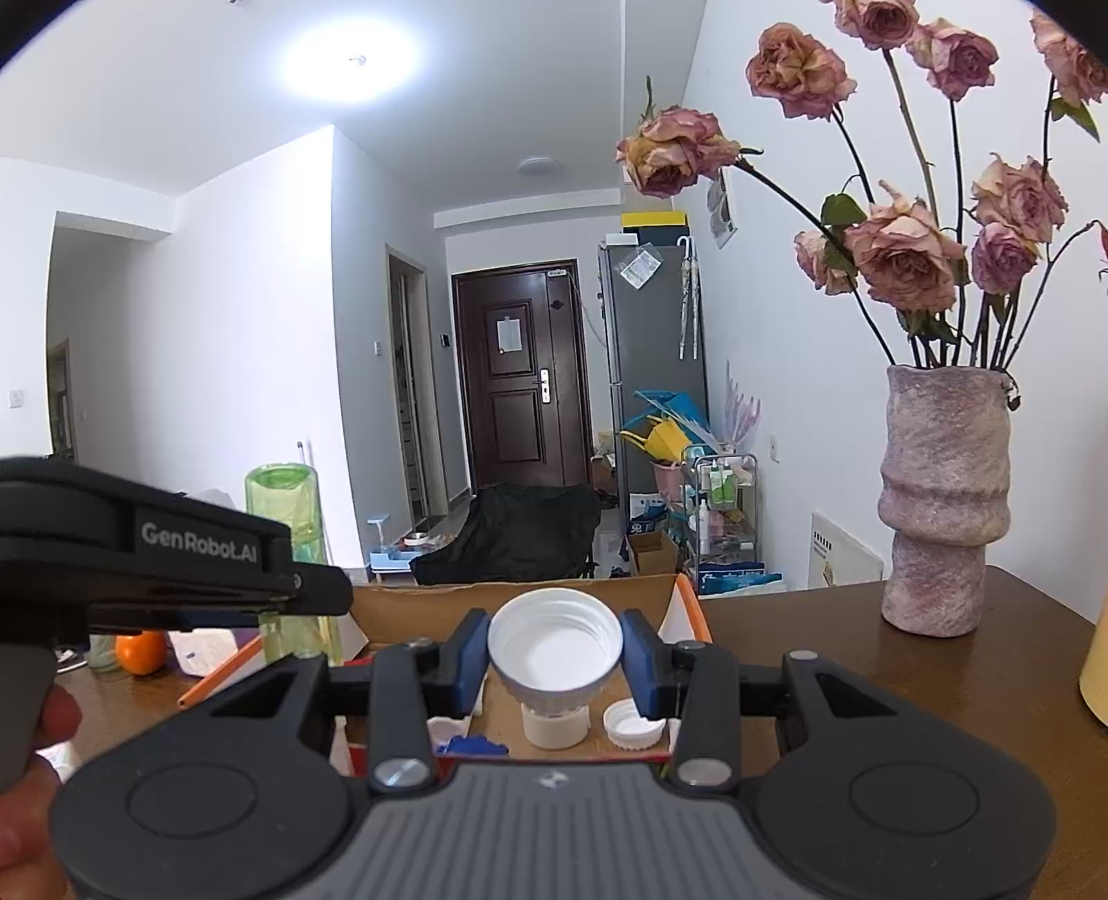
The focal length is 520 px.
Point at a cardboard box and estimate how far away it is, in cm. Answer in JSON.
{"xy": [656, 554], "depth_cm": 217.8}
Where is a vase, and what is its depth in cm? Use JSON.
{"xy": [948, 466], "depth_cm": 32.7}
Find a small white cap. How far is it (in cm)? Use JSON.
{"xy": [632, 732], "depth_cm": 30.5}
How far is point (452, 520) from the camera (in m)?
3.874
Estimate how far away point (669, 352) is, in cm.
282.1
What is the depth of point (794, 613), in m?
0.470
